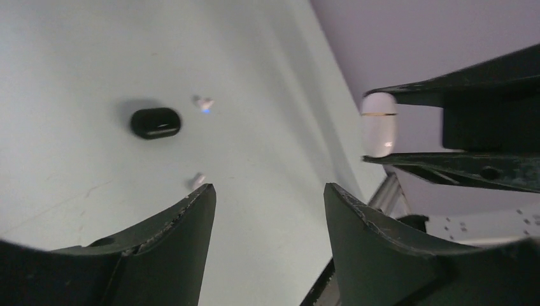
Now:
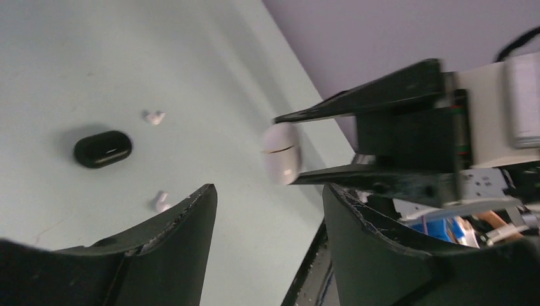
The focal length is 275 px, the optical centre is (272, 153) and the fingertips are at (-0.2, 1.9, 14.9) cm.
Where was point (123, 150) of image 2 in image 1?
[173, 127]
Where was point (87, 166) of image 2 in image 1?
[140, 135]
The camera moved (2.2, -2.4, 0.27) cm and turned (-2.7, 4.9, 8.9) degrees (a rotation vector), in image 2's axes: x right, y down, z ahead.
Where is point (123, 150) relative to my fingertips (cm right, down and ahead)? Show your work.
In image 1: (173, 127)
Lens distortion: small
Without the rotation = (173, 127) rotated by (2.7, -4.9, -8.9) degrees = (141, 131)
Shift in y = 131 - 150 = -19 px
Pixels from centre = 131 - 153 = -22 px
Depth = (focal length * move down - pixels from centre * move ahead) / shift = (275 * (-2.4) - (-22) * 0.27) / (-19) = (-660 - (-5.94)) / (-19) = -654.06 / (-19) = 34.4 cm
Right of the camera = (x - centre x) * depth / focal length = (123 - 272) * 34.4 / 275 = -18.6 cm
Down from the camera = (y - centre y) * depth / focal length = (150 - 153) * 34.4 / 275 = -0.4 cm
From the fingertips = (right, down, depth) - fingertips = (-18.6, -0.4, 34.4) - (-0.2, 1.9, 14.9) = (-18.4, -2.3, 19.5) cm
Between the fingers? no
